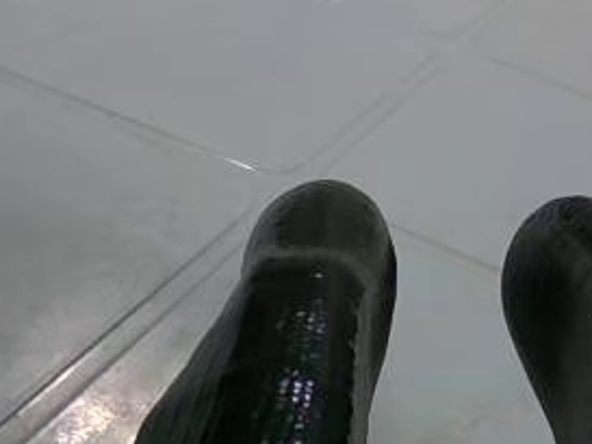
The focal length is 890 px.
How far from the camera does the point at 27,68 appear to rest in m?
0.21

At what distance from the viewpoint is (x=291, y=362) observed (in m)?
0.07

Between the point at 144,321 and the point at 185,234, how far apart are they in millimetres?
25

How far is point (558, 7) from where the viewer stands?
1.099 ft

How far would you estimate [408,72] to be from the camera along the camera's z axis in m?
0.26

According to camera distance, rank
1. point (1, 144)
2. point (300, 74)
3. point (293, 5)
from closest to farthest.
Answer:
1. point (1, 144)
2. point (300, 74)
3. point (293, 5)

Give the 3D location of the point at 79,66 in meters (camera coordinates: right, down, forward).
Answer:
(-0.053, -0.039, 0.220)

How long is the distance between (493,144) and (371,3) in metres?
0.09

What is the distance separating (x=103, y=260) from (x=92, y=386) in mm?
29

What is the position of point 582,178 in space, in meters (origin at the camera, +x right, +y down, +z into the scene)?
(0.076, -0.012, 0.227)

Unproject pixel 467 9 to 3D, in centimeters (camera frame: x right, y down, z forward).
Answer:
(6.2, -7.7, 30.9)

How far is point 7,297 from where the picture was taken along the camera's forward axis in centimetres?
15.6

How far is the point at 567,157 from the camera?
236mm

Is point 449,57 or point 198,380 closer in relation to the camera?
point 198,380

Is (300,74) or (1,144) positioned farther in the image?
(300,74)

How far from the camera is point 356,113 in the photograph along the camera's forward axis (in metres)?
0.23

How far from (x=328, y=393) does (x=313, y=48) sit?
0.20 metres

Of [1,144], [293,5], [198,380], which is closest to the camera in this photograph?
[198,380]

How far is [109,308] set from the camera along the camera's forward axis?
0.525 ft

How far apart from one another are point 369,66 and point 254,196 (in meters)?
0.08

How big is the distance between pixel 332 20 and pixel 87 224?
12.8cm

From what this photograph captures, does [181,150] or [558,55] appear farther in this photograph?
[558,55]

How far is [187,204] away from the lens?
0.613 ft
